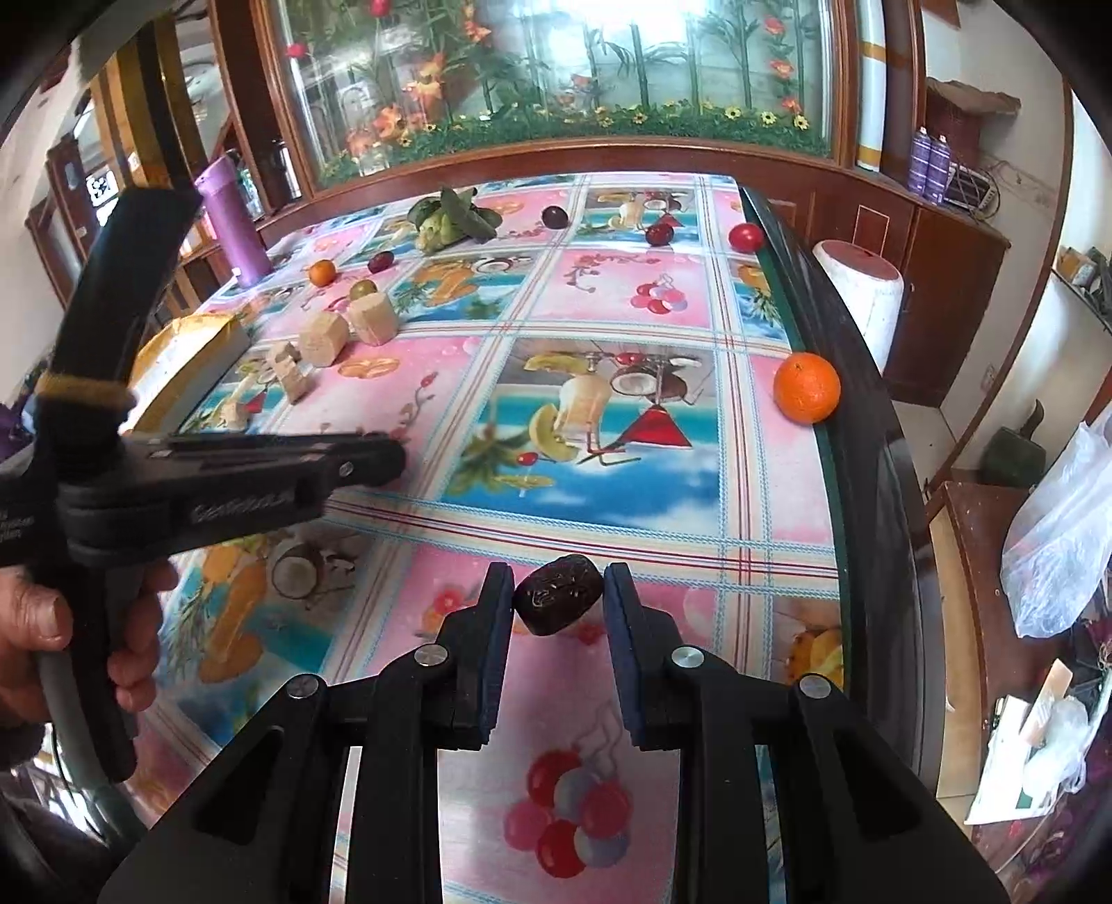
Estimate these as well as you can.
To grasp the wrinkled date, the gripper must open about 0.025 m.
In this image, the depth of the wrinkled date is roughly 0.113 m.
